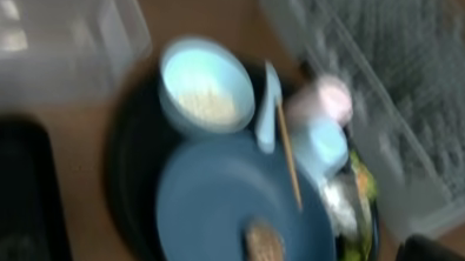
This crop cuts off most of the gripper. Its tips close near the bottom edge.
the wooden stick left-right offset from the fingertips (centimetres) ... right 8
end effector tip to the blue plate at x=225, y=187 distance (centimetres) ... 35
claw tip to the black tray at x=144, y=140 distance (centimetres) ... 34
lens-to-wooden stick distance (centimetres) ... 50
